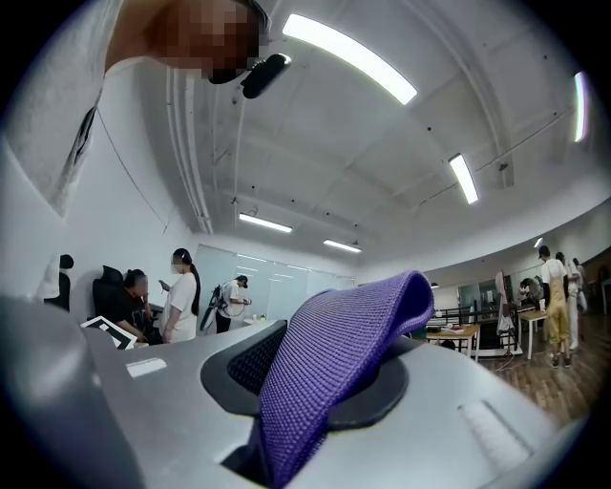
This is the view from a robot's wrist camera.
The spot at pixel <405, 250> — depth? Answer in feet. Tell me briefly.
Close to 12.1 ft.
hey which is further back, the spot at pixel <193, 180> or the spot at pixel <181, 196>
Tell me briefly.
Farther: the spot at pixel <181, 196>
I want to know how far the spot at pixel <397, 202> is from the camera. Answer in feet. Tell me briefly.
10.5 ft.
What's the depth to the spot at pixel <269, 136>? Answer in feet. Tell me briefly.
About 6.8 ft.
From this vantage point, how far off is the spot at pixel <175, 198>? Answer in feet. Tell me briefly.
Somewhere near 7.1 ft.
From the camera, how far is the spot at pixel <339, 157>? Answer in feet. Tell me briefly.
It's 7.7 ft away.
